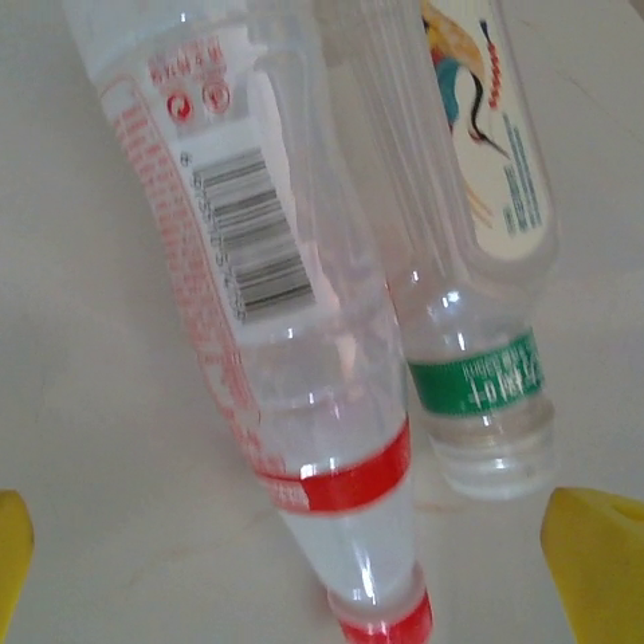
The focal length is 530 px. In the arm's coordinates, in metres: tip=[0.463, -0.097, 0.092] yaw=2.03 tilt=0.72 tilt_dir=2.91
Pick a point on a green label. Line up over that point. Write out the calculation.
Green label: pixel (493, 381)
Where the gripper would land: (167, 458)
Gap right in the image ≈ 0.084 m
Gap up in the image ≈ 0.022 m
Image right, in the arm's axes = (cos(yaw), sin(yaw)) = (cos(2.03), sin(2.03)) = (-0.443, 0.896)
Image up, in the arm's axes = (-sin(yaw), cos(yaw)) = (-0.896, -0.443)
Move = gap right × image right + gap up × image up = 0.084 × (-0.443, 0.896) + 0.022 × (-0.896, -0.443) = (-0.057, 0.066) m
Goal = tip + move = (0.463, -0.097) + (-0.057, 0.066) = (0.406, -0.031) m
Distance to move = √((-0.057)² + 0.066²) = 0.087 m
Lined up before moving (within 0.02 m)? 0.087 ≥ 0.02, so no
